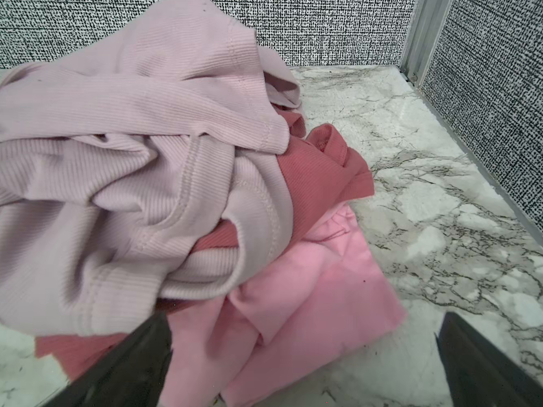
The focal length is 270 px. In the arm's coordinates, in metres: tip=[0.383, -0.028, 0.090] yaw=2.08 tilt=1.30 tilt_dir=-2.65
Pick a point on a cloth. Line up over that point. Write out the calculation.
Cloth: at (135, 136)
Where the gripper would land: (297, 389)
Error right in the image ≈ -0.086 m
Error up in the image ≈ 0.079 m
Image right, in the arm's axes = (cos(yaw), sin(yaw)) = (cos(2.08), sin(2.08)) = (-0.487, 0.873)
Image up, in the arm's axes = (-sin(yaw), cos(yaw)) = (-0.873, -0.487)
Move = error right × image right + error up × image up = -0.086 × (-0.487, 0.873) + 0.079 × (-0.873, -0.487) = (-0.027, -0.114) m
Goal = tip + move = (0.383, -0.028) + (-0.027, -0.114) = (0.356, -0.142) m
Length of the move = √((-0.027)² + (-0.114)²) = 0.117 m
Lined up before the move (within 0.02 m)? 0.117 ≥ 0.02, so no
